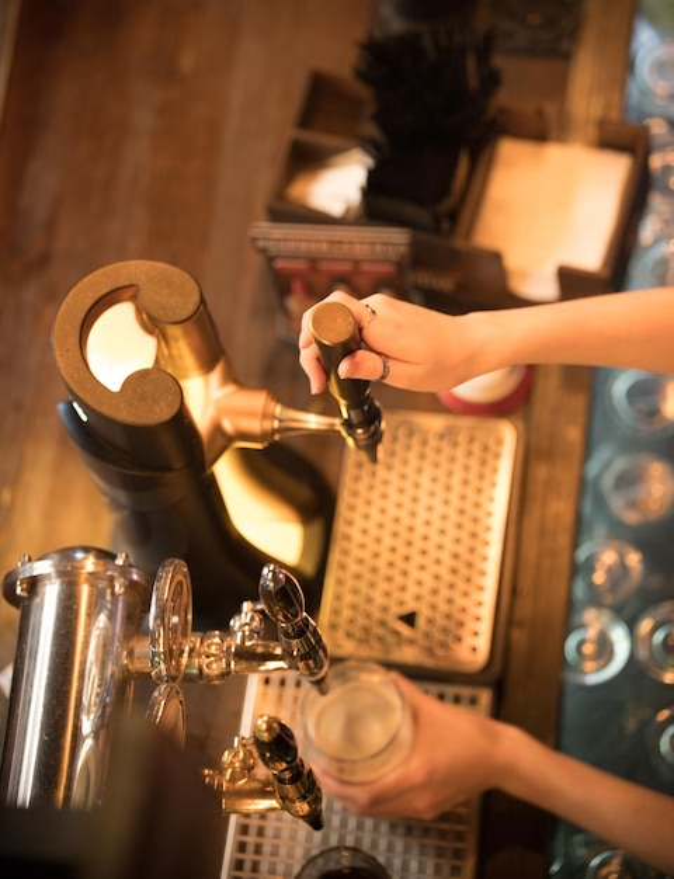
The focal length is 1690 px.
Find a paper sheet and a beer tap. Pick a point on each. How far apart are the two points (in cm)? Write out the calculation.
Paper sheet: pixel (549, 209), depth ≈ 156.0 cm
Beer tap: pixel (188, 431), depth ≈ 119.8 cm
Gap across the image ≈ 36.5 cm
Depth gap = 156.0 − 119.8 = 36.2 cm
Distance = √(gap across the image² + depth gap²) = √(36.5² + 36.2²) = 51.4 cm
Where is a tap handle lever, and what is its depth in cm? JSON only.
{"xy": [347, 391], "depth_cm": 118.2}
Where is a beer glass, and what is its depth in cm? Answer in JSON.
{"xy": [357, 722], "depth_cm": 132.7}
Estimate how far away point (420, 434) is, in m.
1.482
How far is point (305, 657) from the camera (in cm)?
115.1
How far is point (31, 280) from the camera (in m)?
1.606
